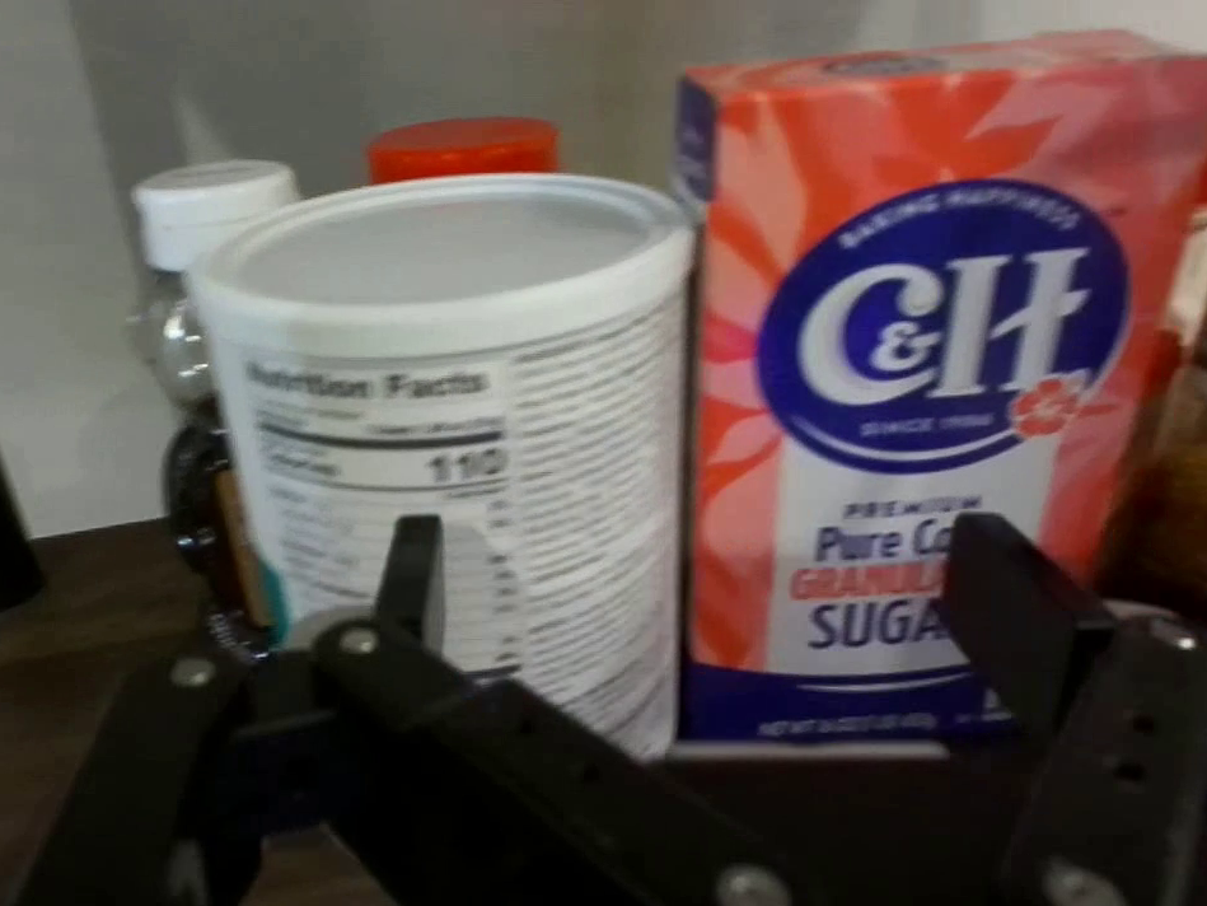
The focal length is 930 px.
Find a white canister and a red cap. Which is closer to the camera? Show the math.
White canister: pixel (473, 482), depth: about 16.6 cm
Red cap: pixel (462, 148), depth: about 24.8 cm
Comparison: 16.6 < 24.8
Closer to the camera: white canister
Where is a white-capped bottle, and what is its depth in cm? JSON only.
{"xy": [214, 210], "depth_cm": 22.4}
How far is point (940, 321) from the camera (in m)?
0.189
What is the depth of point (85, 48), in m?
0.399
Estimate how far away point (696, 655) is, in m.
0.232
